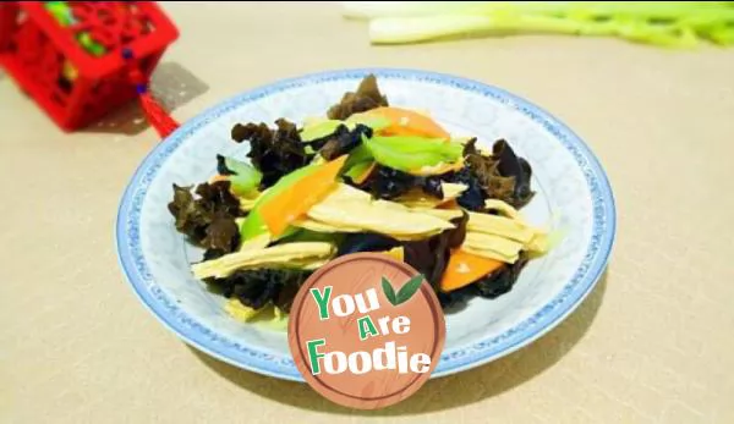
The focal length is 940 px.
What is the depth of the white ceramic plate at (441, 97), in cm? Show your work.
Opposite edges: (115, 234), (614, 212)
True size ≈ 22.9 cm
Size in pixels = √((614 − 115)² + (234 − 212)²) = 499 px
Distance from the camera = focal length × true size ÷ size in pixels = 940 × 22.9 ÷ 499 = 43.1 cm
